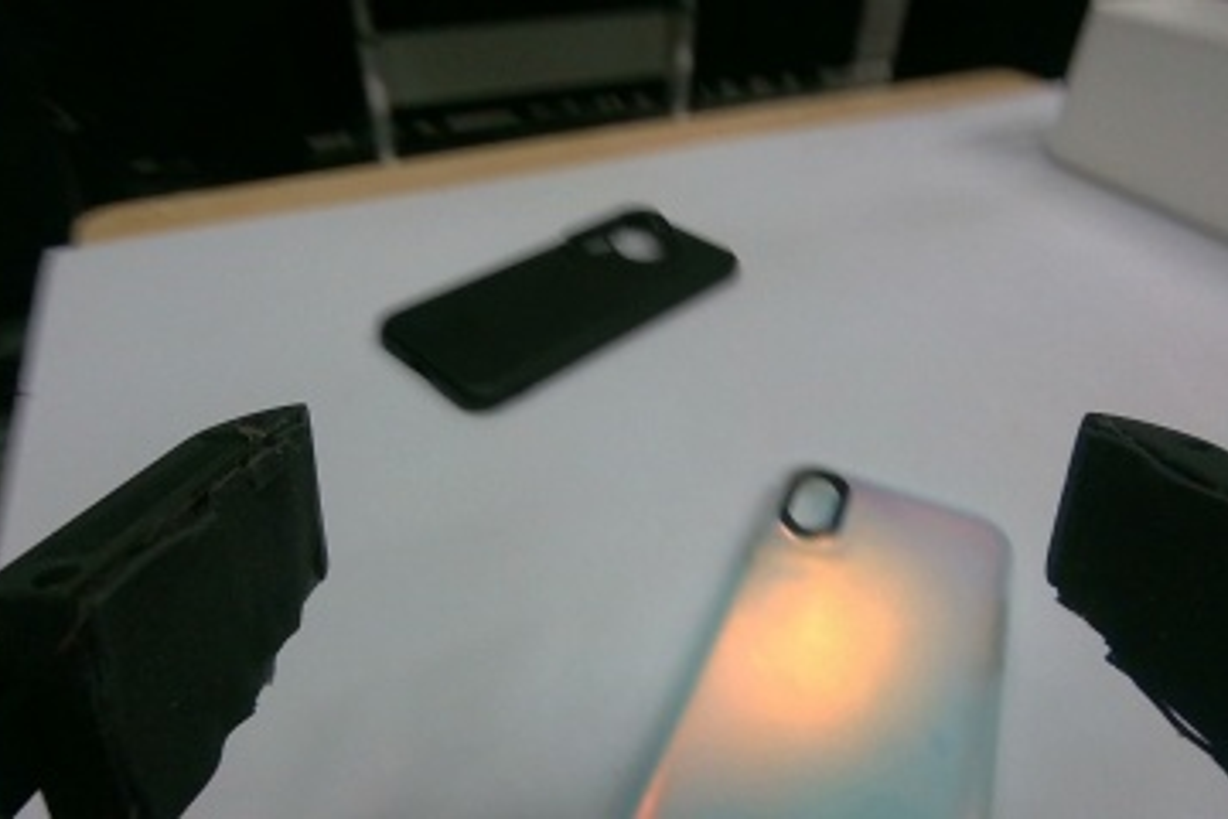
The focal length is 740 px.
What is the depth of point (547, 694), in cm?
19.7
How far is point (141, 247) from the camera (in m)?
0.38
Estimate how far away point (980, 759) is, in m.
0.19
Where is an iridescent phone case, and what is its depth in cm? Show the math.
Position in the image: (840, 711)
Edges: (714, 643), (999, 665)
Span in pixels = sqrt((999 - 714)**2 + (665 - 643)**2) = 286 px
Real span ~ 8.0 cm
Distance = focal length * real span / span in pixels = 740 * 8.0 / 286 = 20.7 cm
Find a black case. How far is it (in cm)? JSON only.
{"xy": [499, 332], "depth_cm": 30.8}
